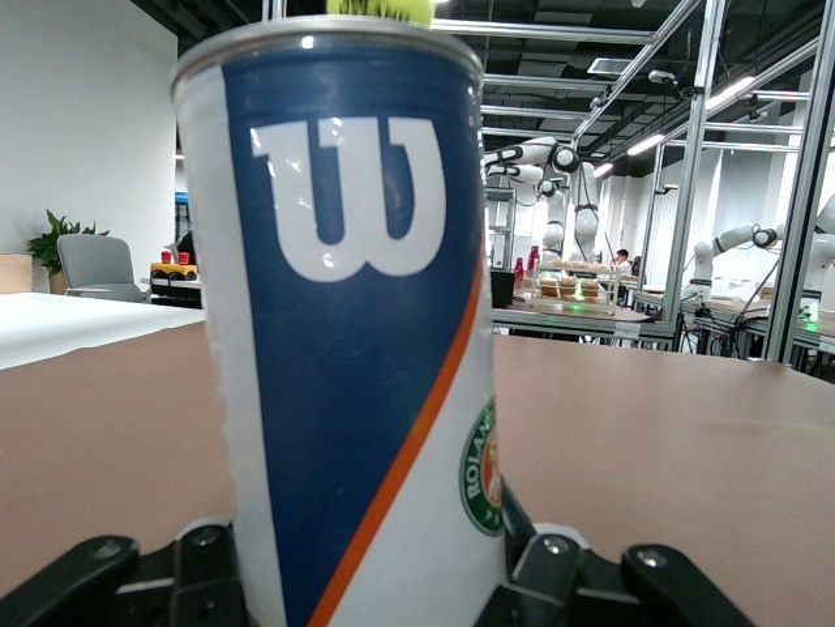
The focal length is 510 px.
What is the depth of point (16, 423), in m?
0.436
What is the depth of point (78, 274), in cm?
247.1
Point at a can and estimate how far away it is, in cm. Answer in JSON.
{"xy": [332, 133], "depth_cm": 8.8}
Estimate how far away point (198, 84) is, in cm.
9.2
